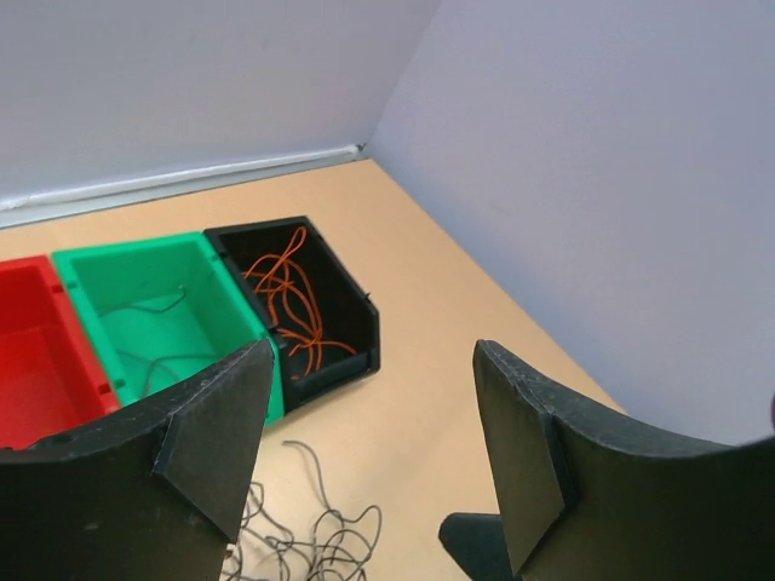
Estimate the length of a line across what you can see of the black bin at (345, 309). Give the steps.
Actual size: about 18.0 cm
Edges: (268, 221), (341, 384)
Size in the image = sqrt((341 - 268)^2 + (384 - 221)^2) = 179 px
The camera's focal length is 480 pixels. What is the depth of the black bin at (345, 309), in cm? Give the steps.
Depth = focal length * actual size / size in the image = 480 * 18.0 / 179 = 48.3 cm
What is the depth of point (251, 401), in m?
0.125
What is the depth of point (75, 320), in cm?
32.9
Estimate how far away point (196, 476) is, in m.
0.091
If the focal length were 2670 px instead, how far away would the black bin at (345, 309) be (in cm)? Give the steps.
Depth = focal length * actual size / size in the image = 2670 * 18.0 / 179 = 268.5 cm
